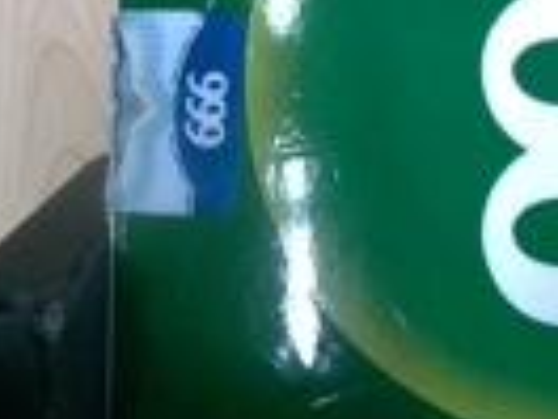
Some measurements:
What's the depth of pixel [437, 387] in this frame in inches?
Looks like 2.9 inches.
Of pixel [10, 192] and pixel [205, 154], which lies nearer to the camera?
Pixel [205, 154].
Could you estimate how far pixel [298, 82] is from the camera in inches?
About 3.0 inches.
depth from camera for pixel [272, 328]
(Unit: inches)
The depth is 3.0 inches.
